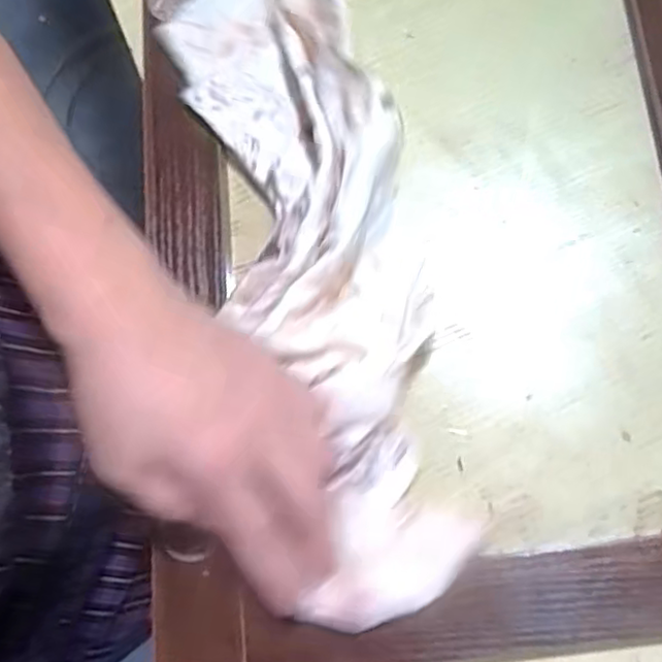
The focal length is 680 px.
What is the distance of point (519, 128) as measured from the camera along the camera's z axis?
394 millimetres

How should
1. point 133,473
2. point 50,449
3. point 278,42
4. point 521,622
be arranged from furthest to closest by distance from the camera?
point 278,42
point 50,449
point 521,622
point 133,473

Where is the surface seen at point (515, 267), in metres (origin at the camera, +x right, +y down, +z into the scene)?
(0.107, -0.037, 0.382)

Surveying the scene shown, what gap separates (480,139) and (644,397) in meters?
0.178

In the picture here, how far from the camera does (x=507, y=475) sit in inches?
14.18

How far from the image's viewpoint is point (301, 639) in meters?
0.349

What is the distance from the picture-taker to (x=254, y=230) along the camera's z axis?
40.9cm

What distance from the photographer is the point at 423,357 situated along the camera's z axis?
376 millimetres

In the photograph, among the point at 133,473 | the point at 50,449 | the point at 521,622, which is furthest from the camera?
the point at 50,449

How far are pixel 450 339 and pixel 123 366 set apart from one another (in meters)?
0.174

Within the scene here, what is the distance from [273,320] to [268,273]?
0.036 meters

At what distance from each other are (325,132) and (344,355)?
119 millimetres

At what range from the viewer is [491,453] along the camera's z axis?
365 millimetres

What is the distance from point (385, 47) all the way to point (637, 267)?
0.205 meters

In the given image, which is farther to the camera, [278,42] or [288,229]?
[278,42]

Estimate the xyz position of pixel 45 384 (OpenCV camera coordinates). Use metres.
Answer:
(-0.143, 0.026, 0.371)

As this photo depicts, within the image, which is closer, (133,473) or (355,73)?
(133,473)

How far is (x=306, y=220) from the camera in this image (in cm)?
34.8

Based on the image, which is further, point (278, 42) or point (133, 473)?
point (278, 42)

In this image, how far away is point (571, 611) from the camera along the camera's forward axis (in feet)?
1.083

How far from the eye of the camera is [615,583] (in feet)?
1.079

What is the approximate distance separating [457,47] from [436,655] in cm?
34.4

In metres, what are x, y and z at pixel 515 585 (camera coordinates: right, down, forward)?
(0.092, 0.125, 0.336)
